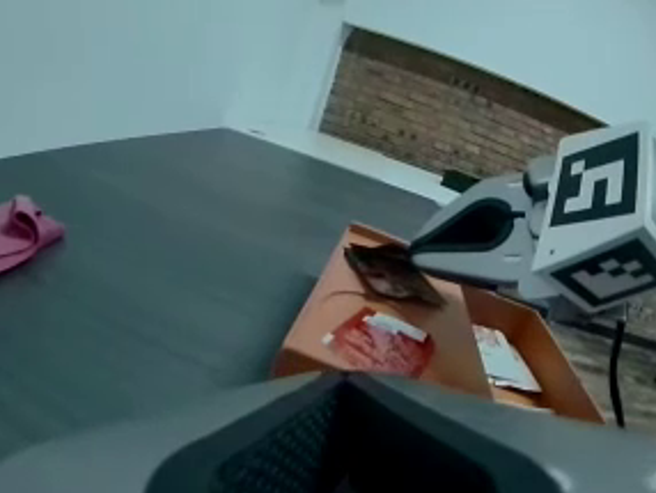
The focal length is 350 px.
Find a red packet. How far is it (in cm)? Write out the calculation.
Position in the image: (377, 342)
Edges: (338, 325), (422, 367)
Size in pixels = √((422 - 338)² + (367 - 325)²) = 94 px
Real size ≈ 5.9 cm
Distance from the camera = focal length · real size / size in pixels = 350 · 5.9 / 94 = 22.0 cm
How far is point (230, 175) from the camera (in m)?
0.68
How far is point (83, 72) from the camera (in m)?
0.51
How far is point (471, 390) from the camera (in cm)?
19.1
